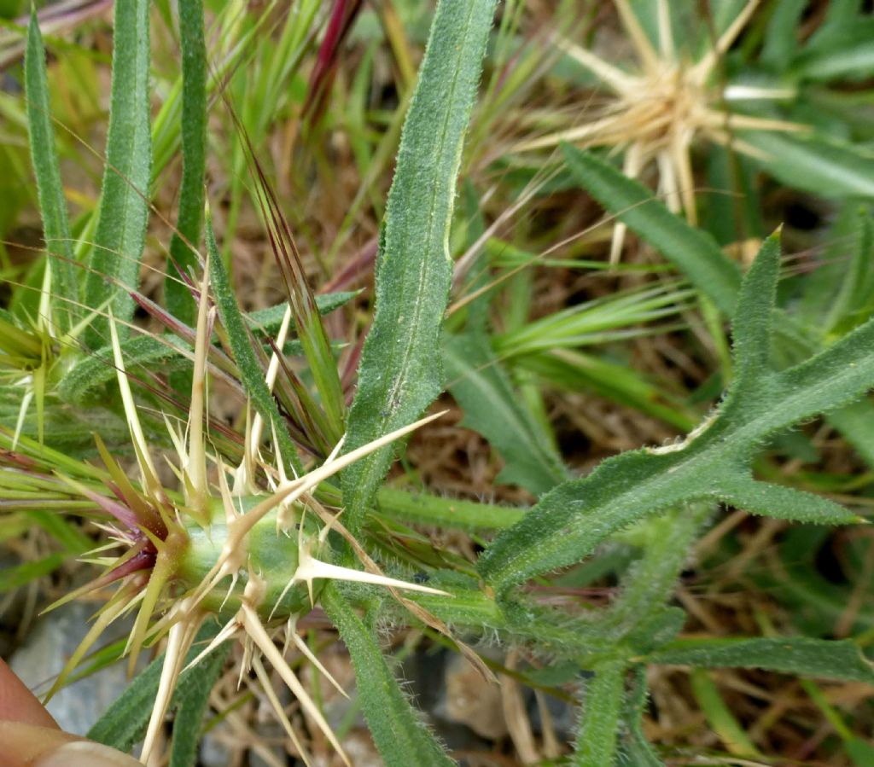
Input: Report the longest visible dimension of the green leaf at column 48, row 177. In metres, please. Roughly is fine.
Output: The actual length of the green leaf at column 48, row 177 is close to 0.03 m.
Input: distance camera the green leaf at column 48, row 177
In metres, please. Roughly is fine.
Output: The camera's distance to the green leaf at column 48, row 177 comes out to 0.10 m.
Input: If you measured straight from the green leaf at column 48, row 177 to the small gray stone at column 57, row 654 with a ruler, what would you get (metres)? Roughly is fine.
Output: The distance separating the green leaf at column 48, row 177 and the small gray stone at column 57, row 654 is roughly 0.07 m.
Input: Would a 0.03 m slot accommodate the small gray stone at column 57, row 654 widthwise?
Output: Yes
